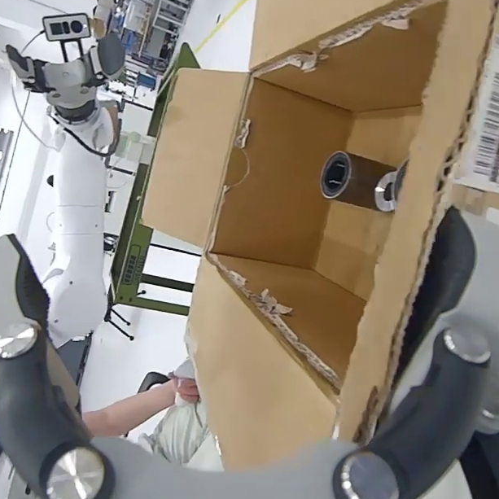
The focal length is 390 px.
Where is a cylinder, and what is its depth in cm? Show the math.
Position in the image: (361, 182)
Opposite edges: (354, 204), (366, 158)
Span in pixels = √((366 − 354)² + (204 − 158)²) = 48 px
True span ≈ 4.9 cm
Depth = focal length × true span ÷ span in pixels = 390 × 4.9 ÷ 48 = 39.8 cm
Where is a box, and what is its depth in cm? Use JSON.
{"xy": [307, 256], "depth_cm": 52.6}
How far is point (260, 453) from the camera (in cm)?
26.1
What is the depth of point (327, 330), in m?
0.29
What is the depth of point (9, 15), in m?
4.81
